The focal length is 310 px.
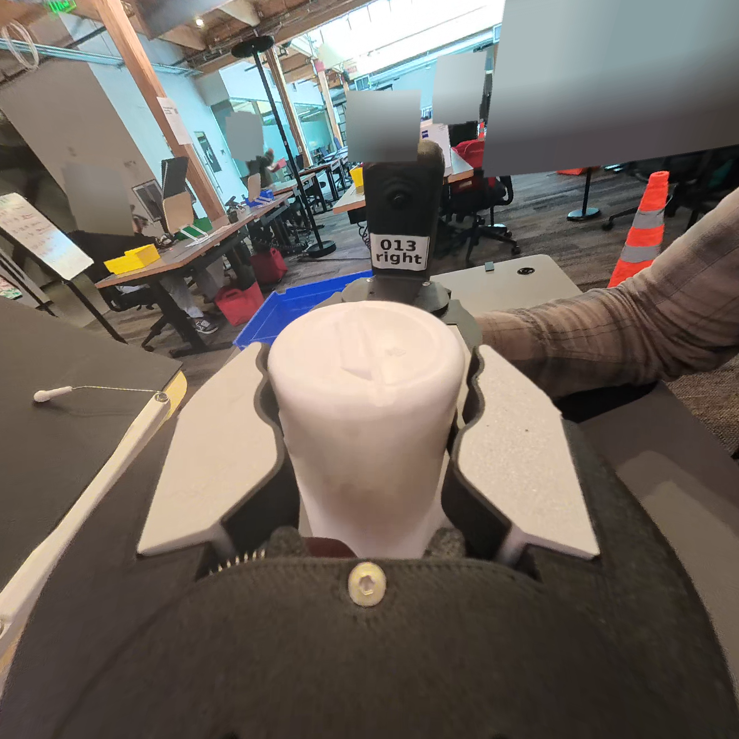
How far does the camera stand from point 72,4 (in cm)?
320.7

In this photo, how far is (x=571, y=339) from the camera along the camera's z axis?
0.320 m

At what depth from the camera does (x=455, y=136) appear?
2489 mm

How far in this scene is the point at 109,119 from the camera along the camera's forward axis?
191.91 inches

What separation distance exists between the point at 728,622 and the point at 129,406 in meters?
0.525

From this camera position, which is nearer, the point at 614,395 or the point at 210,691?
the point at 210,691

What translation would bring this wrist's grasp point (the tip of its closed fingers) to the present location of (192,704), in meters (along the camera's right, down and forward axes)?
(-0.022, 0.052, -0.105)

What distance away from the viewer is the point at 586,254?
2150 mm

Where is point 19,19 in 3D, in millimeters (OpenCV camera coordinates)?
(-3811, -3816, 3376)

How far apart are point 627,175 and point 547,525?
14.839 ft

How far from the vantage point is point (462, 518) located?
0.071 m

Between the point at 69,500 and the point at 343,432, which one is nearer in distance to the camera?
the point at 343,432

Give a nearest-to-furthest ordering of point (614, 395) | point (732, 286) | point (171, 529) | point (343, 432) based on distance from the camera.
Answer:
point (171, 529), point (343, 432), point (732, 286), point (614, 395)

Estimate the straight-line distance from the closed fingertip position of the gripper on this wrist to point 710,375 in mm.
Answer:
1646

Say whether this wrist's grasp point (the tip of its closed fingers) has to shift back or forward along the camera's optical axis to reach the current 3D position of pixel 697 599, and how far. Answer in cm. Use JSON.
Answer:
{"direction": "back", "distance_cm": 9.2}

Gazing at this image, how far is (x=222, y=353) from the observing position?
97.54 inches

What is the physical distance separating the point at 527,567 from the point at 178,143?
4.953 meters

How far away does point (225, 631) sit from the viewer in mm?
44

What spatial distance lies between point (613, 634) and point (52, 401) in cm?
40.0

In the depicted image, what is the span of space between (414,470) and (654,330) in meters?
0.340

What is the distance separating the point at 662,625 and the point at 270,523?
7.2cm

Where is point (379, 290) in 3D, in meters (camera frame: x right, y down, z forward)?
(0.007, -0.055, 0.215)

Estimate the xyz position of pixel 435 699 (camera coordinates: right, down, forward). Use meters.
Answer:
(0.008, 0.041, 0.038)

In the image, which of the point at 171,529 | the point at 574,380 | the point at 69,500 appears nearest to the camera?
the point at 171,529

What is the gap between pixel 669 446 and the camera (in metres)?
0.322

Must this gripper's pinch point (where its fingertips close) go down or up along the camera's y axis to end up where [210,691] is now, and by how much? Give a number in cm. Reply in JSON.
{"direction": "down", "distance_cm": 5.1}

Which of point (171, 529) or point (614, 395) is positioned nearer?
point (171, 529)
